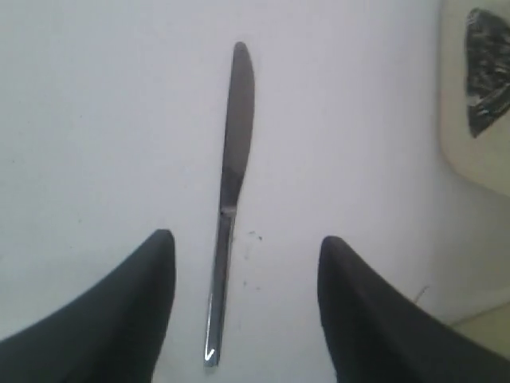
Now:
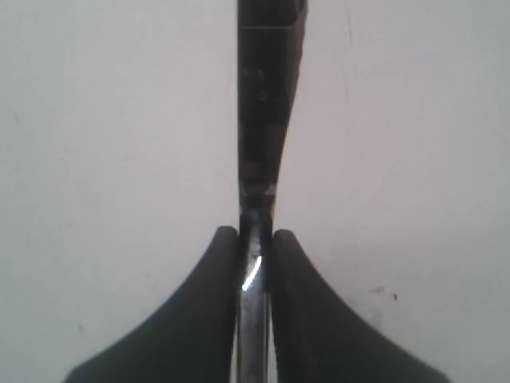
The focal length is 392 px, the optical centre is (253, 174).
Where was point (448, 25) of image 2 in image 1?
[318, 74]
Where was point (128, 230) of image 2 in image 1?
[74, 177]
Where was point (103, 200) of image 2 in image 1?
[55, 150]
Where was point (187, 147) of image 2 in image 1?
[136, 119]
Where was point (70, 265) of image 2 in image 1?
[13, 200]
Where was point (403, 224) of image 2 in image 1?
[276, 196]
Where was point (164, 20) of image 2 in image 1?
[136, 21]
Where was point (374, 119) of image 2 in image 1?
[269, 124]
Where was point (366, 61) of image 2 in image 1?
[269, 85]
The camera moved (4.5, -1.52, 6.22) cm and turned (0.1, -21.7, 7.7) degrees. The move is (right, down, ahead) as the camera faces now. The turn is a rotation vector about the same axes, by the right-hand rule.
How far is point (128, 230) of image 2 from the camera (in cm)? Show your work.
In image 1: (74, 177)
Lens distortion: small
Without the rotation = (74, 177) rotated by (-0.1, 21.7, -7.7) degrees = (235, 190)
Parallax in x = 235 - 128 = 107 px
Pixels from centre = 235 - 253 = -18 px
Depth = (focal length * move right - pixels from centre * move ahead) / parallax = (392 * 4.5 - (-18) * 6.22) / 107 = (1764 - (-111.96)) / 107 = 1875.96 / 107 = 17.5 cm
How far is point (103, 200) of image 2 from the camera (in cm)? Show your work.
In image 1: (55, 150)
Lens distortion: small
Without the rotation = (55, 150) rotated by (-0.1, 21.7, -7.7) degrees = (216, 168)
Parallax in x = 216 - 103 = 113 px
Pixels from centre = 216 - 253 = -37 px
Depth = (focal length * move right - pixels from centre * move ahead) / parallax = (392 * 4.5 - (-37) * 6.22) / 113 = (1764 - (-230.14)) / 113 = 1994.14 / 113 = 17.6 cm
